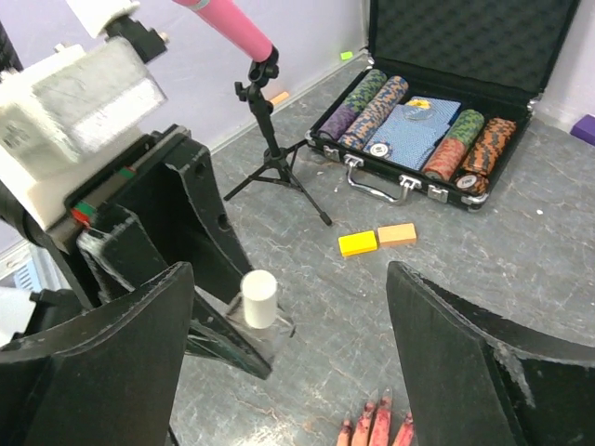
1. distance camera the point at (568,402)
About 5.3 cm.
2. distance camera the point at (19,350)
About 7.0 cm.
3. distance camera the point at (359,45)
About 91.3 cm.
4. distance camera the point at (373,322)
About 50.8 cm.
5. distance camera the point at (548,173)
About 58.0 cm.
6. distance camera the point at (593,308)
About 46.5 cm.
